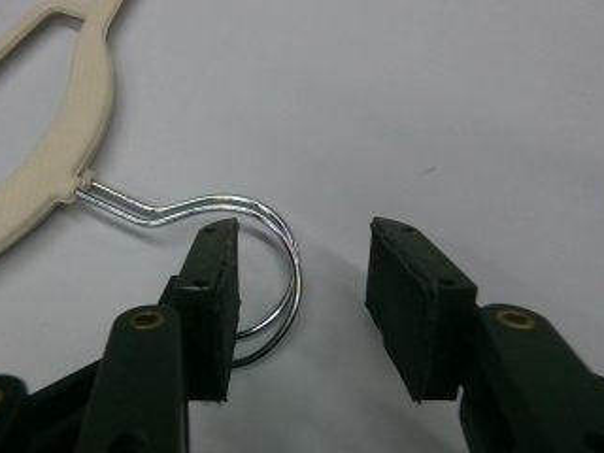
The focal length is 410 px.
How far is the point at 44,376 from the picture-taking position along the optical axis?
103 mm

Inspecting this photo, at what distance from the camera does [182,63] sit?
0.520 feet

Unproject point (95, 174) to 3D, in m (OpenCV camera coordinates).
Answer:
(-0.069, -0.017, 0.131)

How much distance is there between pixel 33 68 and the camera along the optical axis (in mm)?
156

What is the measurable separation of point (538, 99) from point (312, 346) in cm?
12.1

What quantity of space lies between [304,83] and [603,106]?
10.5cm

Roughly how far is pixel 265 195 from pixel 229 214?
13 mm

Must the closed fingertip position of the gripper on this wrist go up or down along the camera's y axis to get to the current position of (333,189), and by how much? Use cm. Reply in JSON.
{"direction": "up", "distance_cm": 1.8}

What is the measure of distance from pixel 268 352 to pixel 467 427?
0.051 metres

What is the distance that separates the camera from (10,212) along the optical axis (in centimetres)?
12.0

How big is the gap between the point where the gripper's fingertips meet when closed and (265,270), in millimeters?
14

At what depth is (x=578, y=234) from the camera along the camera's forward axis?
127 millimetres

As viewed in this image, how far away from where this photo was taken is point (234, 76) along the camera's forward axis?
0.156 meters

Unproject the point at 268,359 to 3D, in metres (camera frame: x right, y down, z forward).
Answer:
(-0.009, 0.035, 0.107)

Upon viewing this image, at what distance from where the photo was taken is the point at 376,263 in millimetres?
91

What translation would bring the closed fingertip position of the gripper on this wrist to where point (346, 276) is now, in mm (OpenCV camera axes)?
(13, 8, 6)

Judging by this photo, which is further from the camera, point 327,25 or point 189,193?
point 327,25

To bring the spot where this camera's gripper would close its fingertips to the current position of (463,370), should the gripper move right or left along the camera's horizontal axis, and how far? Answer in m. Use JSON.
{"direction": "right", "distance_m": 0.028}

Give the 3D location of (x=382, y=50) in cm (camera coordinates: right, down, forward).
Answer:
(3.1, -7.0, 16.4)

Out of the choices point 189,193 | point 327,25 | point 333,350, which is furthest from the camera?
point 327,25

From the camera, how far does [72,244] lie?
0.121m

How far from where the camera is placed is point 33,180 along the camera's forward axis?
12.6 cm

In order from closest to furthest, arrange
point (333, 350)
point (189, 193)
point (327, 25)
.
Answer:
1. point (333, 350)
2. point (189, 193)
3. point (327, 25)

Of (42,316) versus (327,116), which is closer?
(42,316)

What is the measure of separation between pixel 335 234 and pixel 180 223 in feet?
0.157

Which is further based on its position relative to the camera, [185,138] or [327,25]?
[327,25]

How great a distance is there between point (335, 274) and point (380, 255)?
0.106 ft
